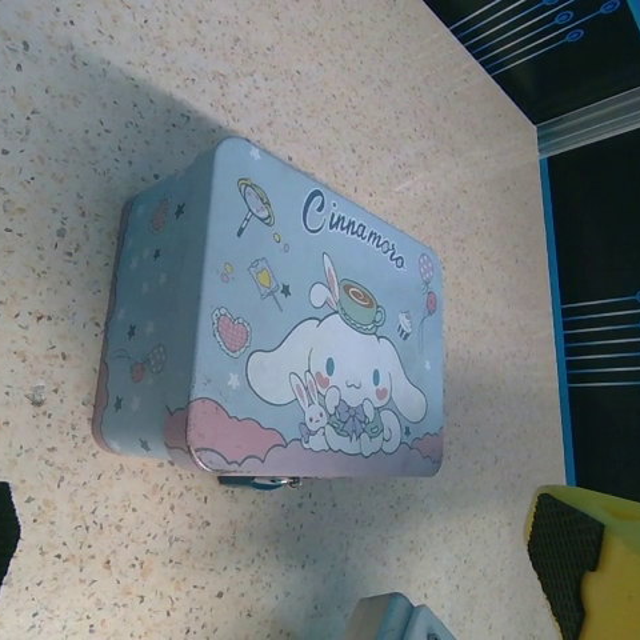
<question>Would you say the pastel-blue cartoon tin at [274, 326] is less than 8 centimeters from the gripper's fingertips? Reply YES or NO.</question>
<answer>NO</answer>
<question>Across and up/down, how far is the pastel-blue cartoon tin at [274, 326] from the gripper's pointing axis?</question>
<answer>right: 0.2 centimeters and down: 2.3 centimeters</answer>
